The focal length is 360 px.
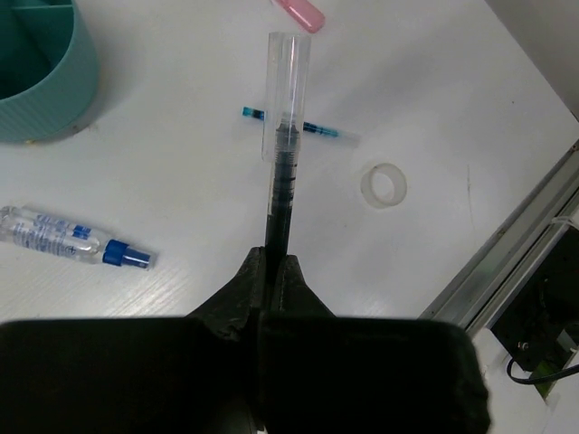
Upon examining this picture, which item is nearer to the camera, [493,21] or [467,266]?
[467,266]

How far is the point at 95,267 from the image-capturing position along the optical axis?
33.4 centimetres

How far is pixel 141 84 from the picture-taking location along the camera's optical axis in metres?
0.373

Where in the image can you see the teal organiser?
(40, 76)

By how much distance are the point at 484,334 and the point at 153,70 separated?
484 mm

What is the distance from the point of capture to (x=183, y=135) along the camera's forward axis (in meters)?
0.375

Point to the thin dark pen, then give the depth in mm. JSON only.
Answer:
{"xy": [280, 181], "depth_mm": 135}

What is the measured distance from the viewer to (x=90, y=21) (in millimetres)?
370

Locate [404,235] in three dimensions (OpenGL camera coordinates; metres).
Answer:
(0.137, -0.018, -0.421)

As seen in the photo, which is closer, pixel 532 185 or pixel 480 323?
pixel 480 323

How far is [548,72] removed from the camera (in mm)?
556

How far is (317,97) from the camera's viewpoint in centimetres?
42.2

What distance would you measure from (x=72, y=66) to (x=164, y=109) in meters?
0.102

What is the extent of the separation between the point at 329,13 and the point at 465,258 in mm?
352

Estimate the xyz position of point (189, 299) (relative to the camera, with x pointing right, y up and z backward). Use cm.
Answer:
(-9.9, -7.8, -35.0)

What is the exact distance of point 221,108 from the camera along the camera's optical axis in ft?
1.280

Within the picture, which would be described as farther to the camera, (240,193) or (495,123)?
(495,123)

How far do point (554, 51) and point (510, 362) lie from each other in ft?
1.528

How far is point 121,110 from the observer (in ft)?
1.193
